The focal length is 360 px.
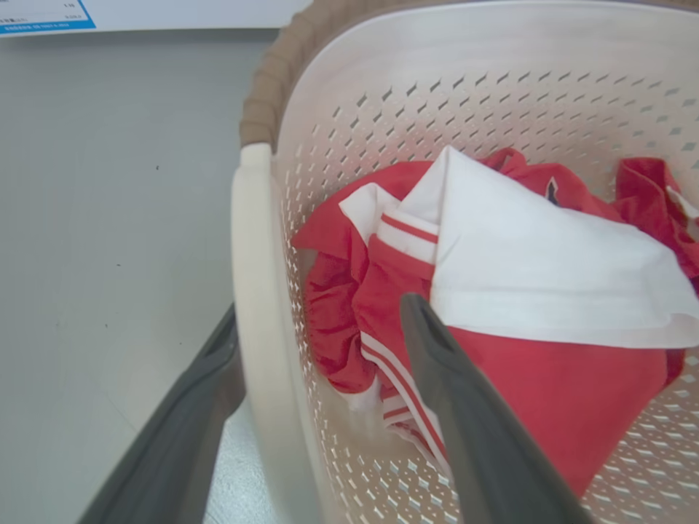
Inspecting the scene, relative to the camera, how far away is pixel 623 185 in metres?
0.24

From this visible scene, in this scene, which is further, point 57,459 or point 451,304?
point 57,459

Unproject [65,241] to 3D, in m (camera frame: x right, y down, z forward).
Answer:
(-0.196, -0.014, 0.237)

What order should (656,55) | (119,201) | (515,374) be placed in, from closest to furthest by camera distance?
(515,374) → (656,55) → (119,201)

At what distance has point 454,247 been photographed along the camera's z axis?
15.1 centimetres

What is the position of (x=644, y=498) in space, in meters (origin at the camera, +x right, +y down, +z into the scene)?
(0.156, 0.125, 0.183)

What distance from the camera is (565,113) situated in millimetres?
217

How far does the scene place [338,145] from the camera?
0.18 meters

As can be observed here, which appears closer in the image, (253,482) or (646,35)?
(646,35)

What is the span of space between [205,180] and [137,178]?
0.05m

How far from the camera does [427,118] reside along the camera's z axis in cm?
19.8

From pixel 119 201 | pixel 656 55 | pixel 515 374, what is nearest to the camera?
pixel 515 374

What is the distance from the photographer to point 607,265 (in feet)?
0.50

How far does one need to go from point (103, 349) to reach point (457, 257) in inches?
9.27

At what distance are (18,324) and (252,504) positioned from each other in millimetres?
196

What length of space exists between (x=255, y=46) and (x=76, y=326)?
245 mm

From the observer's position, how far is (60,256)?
0.23m

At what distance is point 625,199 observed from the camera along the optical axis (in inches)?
9.60

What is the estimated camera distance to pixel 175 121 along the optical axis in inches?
10.43

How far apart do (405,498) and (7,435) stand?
252 mm

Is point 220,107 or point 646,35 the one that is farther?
point 220,107

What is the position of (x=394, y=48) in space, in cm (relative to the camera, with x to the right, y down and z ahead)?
(1.9, -9.1, 15.6)

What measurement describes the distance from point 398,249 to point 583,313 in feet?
0.26
